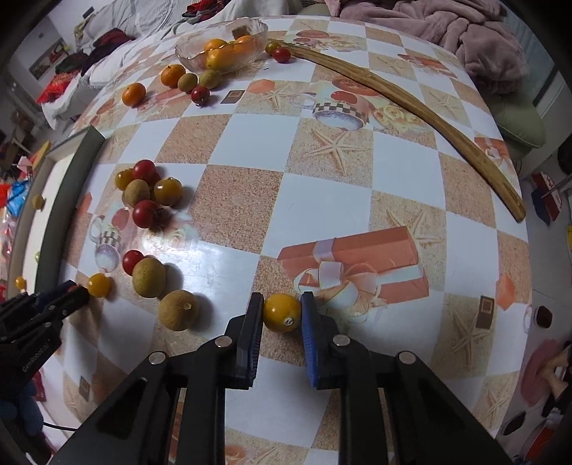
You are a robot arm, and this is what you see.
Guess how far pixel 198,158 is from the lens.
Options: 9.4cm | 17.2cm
17.2cm
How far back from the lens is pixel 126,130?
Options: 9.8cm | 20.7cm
20.7cm
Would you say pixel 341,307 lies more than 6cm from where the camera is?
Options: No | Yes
Yes
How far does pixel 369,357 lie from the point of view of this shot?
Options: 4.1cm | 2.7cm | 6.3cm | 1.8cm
6.3cm
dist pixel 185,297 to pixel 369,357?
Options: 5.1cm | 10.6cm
10.6cm
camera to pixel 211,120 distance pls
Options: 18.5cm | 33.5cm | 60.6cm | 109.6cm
18.5cm
